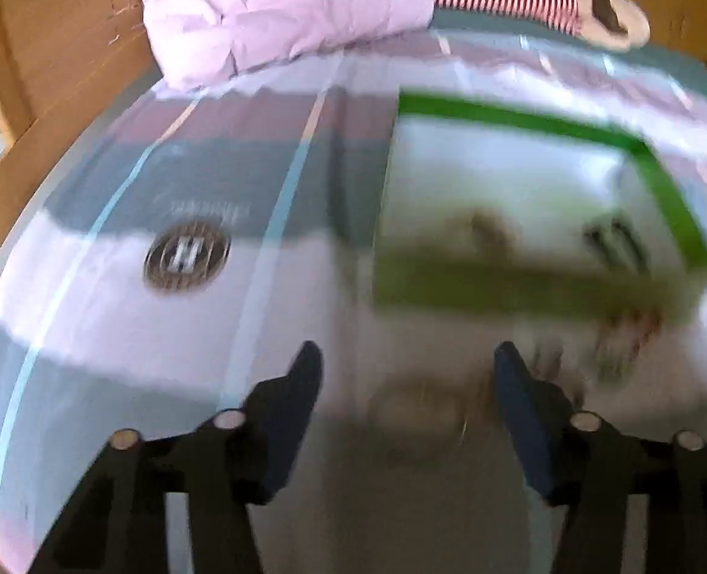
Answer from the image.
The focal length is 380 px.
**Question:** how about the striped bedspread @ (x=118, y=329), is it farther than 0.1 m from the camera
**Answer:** yes

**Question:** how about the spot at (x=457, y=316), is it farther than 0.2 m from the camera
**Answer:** yes

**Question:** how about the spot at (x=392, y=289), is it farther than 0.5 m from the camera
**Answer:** no

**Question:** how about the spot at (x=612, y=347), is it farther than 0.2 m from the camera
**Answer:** yes

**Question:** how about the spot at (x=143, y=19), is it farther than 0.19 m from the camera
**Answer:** yes

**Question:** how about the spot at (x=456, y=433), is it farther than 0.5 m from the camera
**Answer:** no

